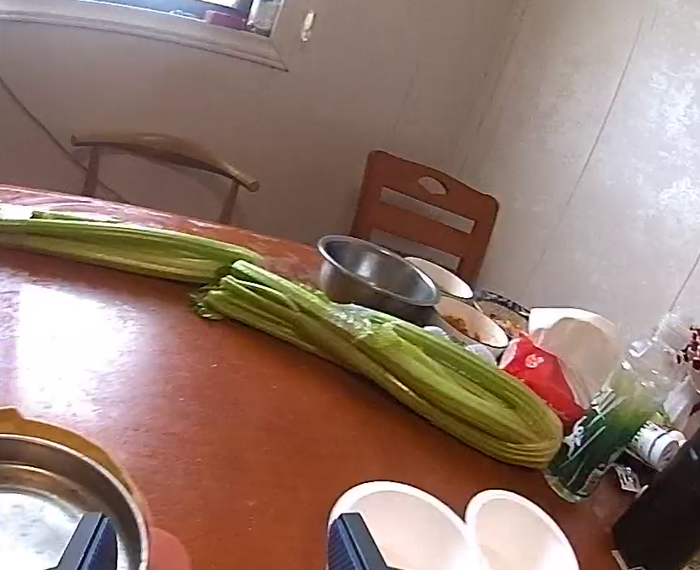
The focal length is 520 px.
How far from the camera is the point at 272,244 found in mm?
777

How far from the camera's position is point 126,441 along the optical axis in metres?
0.322

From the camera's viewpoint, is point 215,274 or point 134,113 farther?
point 134,113

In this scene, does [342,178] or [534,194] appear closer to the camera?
[534,194]

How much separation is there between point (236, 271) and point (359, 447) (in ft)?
0.757

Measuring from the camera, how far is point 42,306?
41.5 centimetres

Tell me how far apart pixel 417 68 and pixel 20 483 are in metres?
1.480

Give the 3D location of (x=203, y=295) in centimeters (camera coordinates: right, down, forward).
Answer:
(-15.3, 0.9, 53.1)

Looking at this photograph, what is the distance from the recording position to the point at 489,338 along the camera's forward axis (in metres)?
0.681

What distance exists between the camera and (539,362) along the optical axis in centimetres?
57.9

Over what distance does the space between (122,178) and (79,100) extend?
250mm

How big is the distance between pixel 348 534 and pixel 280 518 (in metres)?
0.245

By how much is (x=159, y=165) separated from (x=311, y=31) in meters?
0.549

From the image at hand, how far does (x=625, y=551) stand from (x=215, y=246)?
1.842 feet

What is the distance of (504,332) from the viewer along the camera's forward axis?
67.9 centimetres

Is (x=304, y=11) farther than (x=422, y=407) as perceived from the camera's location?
Yes

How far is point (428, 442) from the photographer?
0.481 metres

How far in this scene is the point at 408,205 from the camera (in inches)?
55.85

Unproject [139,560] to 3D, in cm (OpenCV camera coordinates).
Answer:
(-9.6, 12.9, 20.4)

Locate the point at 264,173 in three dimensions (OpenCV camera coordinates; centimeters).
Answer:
(-22.8, -31.6, 142.5)

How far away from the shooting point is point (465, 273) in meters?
1.461

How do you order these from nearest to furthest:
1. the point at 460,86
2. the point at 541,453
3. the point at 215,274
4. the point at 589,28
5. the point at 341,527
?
the point at 341,527 < the point at 541,453 < the point at 215,274 < the point at 589,28 < the point at 460,86

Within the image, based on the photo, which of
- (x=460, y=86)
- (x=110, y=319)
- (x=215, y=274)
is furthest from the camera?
(x=460, y=86)
